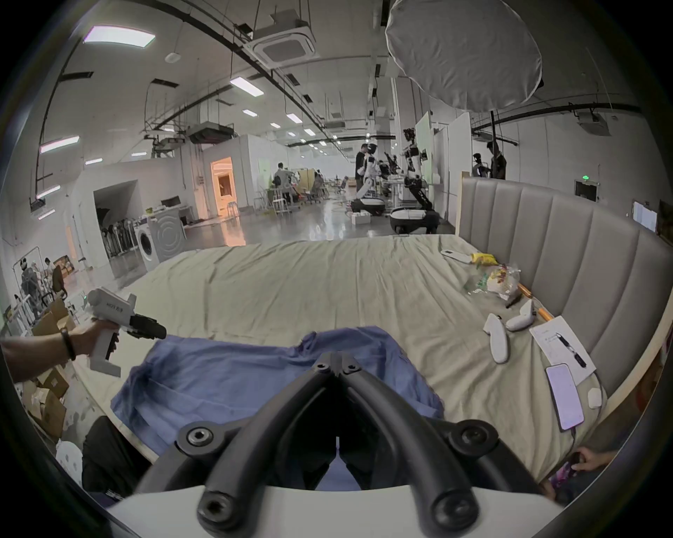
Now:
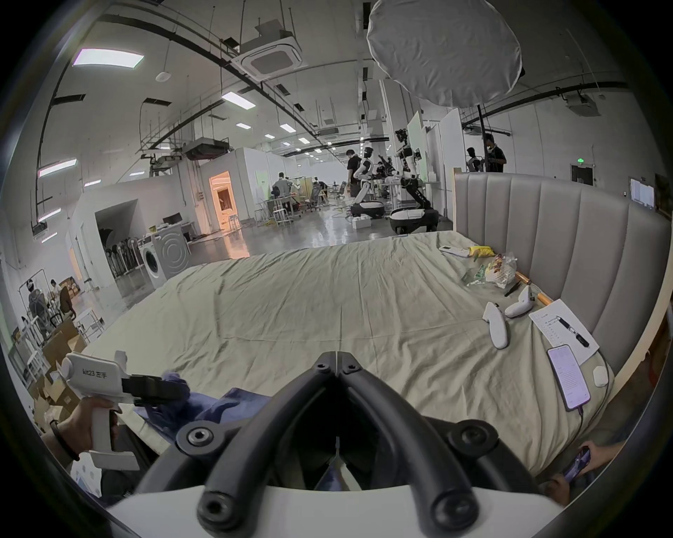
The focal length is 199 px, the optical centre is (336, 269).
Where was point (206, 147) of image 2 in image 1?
[211, 132]
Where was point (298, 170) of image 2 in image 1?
[301, 161]
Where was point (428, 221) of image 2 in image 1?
[428, 222]
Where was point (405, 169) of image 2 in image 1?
[410, 169]
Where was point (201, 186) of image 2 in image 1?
[202, 170]
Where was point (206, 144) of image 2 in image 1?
[211, 128]
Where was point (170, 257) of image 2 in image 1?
[165, 240]
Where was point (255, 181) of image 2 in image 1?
[257, 169]
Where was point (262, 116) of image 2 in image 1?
[269, 104]
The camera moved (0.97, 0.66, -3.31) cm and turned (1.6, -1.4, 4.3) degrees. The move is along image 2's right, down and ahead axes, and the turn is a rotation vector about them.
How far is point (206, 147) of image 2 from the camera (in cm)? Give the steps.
In image 1: (211, 132)
Lens distortion: too large to triangulate
Depth by eye ≈ 508.5 cm
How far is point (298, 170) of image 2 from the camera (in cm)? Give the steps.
In image 1: (301, 161)
Lens distortion: too large to triangulate
Depth by eye ≈ 680.4 cm
